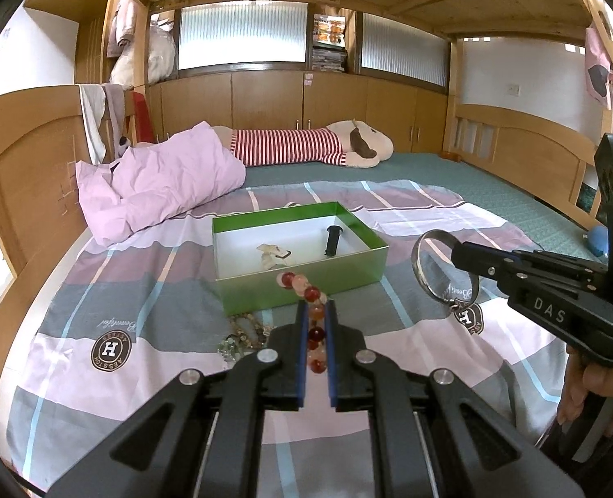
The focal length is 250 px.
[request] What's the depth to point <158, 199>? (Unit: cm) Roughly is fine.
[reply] about 58cm
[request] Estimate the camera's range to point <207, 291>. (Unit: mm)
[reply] about 404mm
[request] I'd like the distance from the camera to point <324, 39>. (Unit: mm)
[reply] about 1205mm
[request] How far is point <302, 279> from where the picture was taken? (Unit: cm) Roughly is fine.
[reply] about 14cm
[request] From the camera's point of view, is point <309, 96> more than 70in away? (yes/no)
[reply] no
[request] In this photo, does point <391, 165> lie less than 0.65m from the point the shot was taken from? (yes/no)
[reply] no
